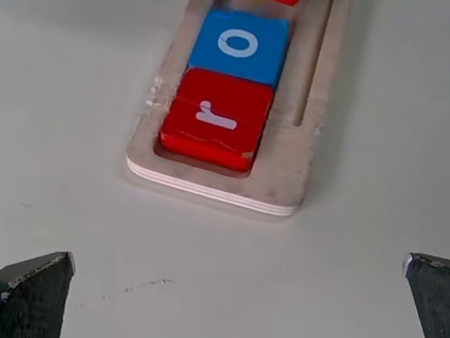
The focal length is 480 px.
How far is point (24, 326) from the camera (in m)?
0.076
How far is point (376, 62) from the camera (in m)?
0.179
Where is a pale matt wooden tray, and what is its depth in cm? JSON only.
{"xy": [274, 186], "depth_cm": 15.2}
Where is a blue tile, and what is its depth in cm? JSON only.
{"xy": [238, 44], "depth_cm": 16.9}
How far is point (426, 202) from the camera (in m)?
0.155
